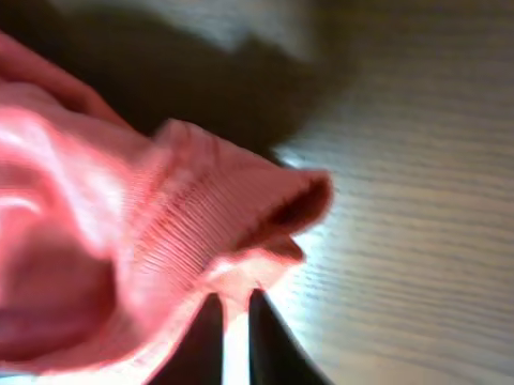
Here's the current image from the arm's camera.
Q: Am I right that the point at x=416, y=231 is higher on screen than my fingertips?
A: yes
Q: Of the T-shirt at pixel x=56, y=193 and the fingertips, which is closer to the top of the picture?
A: the T-shirt at pixel x=56, y=193
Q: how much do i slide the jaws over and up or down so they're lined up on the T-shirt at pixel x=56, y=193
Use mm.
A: left by 60 millimetres, up by 22 millimetres
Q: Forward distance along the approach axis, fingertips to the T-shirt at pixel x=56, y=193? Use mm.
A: 33 millimetres
